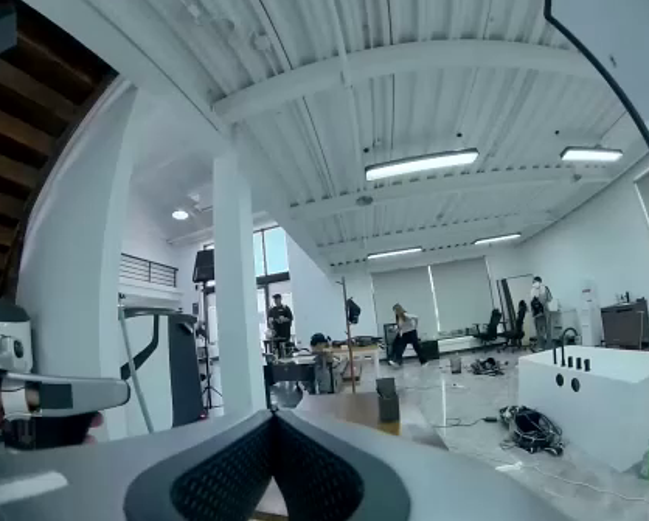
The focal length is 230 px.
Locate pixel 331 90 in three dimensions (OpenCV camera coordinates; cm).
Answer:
(10.4, -136.1, 173.8)

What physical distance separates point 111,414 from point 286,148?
8.190 ft

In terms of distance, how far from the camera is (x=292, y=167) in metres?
2.578

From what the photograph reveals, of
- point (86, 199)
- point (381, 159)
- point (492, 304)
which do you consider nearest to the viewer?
point (86, 199)

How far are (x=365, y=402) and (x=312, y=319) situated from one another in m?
4.576

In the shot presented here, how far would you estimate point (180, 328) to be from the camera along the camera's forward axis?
1319mm

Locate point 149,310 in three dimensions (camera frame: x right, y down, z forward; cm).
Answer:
(-105.7, 28.3, 115.1)

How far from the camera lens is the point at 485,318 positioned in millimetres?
4586

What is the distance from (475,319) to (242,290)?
503.8 centimetres

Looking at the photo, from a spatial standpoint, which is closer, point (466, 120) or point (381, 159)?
point (466, 120)

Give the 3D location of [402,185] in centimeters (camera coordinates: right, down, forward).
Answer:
(103.6, -97.8, 307.9)

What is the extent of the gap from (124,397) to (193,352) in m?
1.519

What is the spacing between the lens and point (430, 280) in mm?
5144

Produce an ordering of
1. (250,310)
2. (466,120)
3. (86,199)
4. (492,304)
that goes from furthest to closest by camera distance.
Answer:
(492,304) > (466,120) > (250,310) > (86,199)

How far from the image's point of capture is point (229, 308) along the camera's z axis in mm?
1436

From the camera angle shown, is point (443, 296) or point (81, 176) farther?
point (443, 296)

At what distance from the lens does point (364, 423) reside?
80.5 centimetres

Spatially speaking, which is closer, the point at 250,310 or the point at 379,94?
the point at 250,310

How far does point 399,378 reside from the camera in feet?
12.925

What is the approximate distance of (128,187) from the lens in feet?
2.975

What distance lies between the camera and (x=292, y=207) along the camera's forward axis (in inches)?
131.22

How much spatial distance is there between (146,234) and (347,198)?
6.667m

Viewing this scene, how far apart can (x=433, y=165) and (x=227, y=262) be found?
2101mm
